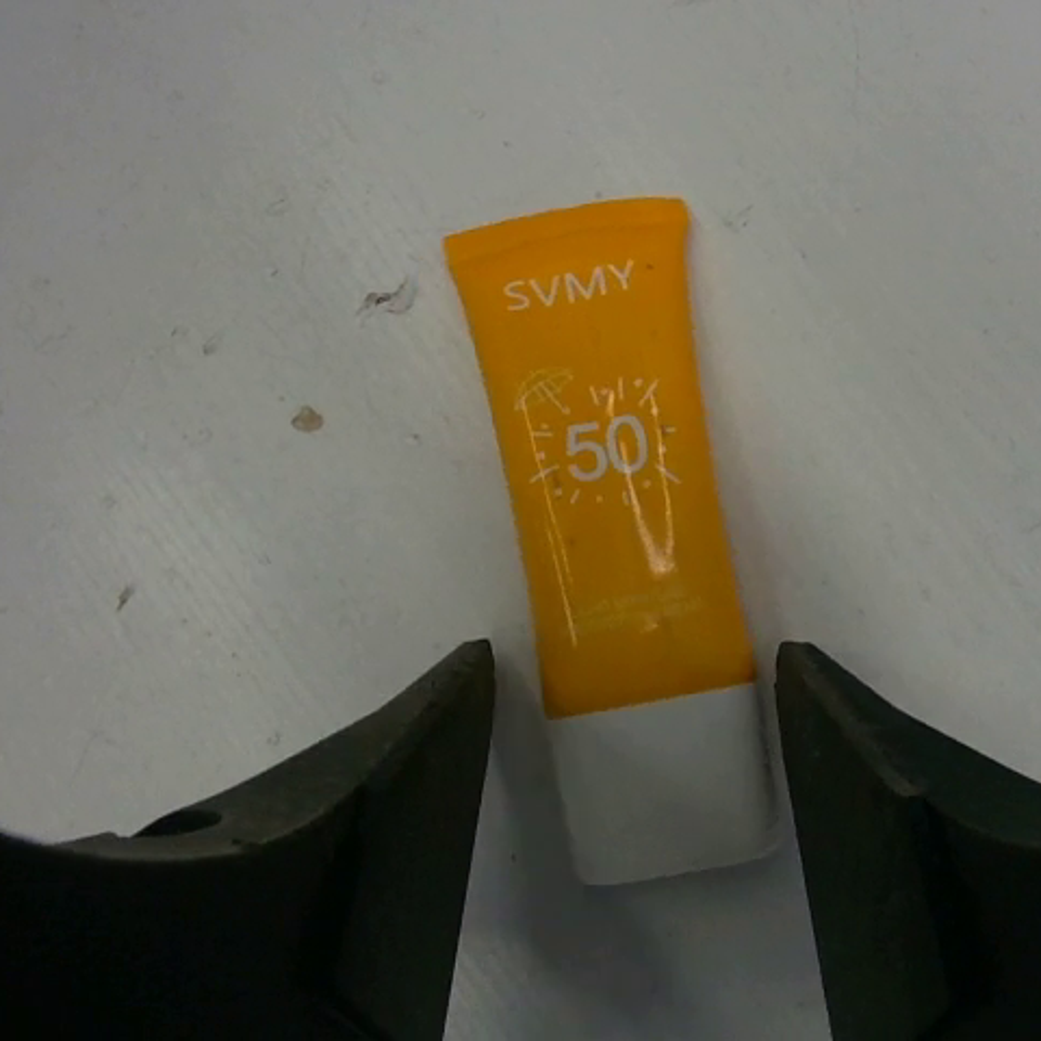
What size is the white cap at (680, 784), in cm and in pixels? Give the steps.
Physical size ≈ 3.4 cm
Opposite edges: (565, 806), (769, 768)
Apparent size = √((769 - 565)² + (806 - 768)²) = 208 px
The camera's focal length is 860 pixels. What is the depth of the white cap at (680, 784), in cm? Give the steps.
Distance = focal length · physical size / apparent size = 860 · 3.4 / 208 = 14.1 cm
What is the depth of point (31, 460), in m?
0.16
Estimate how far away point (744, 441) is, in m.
0.15
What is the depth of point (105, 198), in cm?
16.2
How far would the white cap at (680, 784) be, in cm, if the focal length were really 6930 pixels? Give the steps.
Distance = focal length · physical size / apparent size = 6930 · 3.4 / 208 = 113.3 cm
